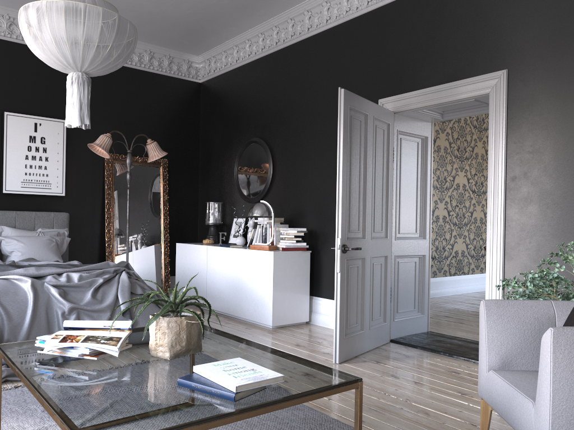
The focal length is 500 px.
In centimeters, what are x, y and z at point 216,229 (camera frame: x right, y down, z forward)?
(-106, 7, 748)

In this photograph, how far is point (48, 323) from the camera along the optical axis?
4.20 m

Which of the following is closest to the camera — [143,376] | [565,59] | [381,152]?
[143,376]

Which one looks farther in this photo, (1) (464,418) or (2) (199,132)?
(2) (199,132)

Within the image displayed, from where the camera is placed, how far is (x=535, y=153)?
3.99m

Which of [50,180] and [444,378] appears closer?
[444,378]

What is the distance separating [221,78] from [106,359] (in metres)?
6.23

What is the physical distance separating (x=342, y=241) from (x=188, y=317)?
221 cm

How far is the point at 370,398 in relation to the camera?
11.2ft

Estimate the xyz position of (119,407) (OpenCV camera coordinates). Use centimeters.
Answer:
(-56, 61, 166)

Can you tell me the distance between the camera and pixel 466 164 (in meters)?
9.09

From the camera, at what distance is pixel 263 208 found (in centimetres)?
583

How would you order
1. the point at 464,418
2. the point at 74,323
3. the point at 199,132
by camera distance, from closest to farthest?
the point at 74,323, the point at 464,418, the point at 199,132

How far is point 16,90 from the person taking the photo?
21.5 feet

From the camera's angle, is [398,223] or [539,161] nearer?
[539,161]

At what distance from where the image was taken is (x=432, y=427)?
2952 millimetres

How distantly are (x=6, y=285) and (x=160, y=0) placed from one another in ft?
12.6

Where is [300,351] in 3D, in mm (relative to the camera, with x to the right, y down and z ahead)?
(129, 1191, 4657)

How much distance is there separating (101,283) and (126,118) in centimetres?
367

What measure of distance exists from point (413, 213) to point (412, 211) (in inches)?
1.4

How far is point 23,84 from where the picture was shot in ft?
21.7

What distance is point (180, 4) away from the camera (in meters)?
6.19

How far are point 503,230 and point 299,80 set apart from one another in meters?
3.29
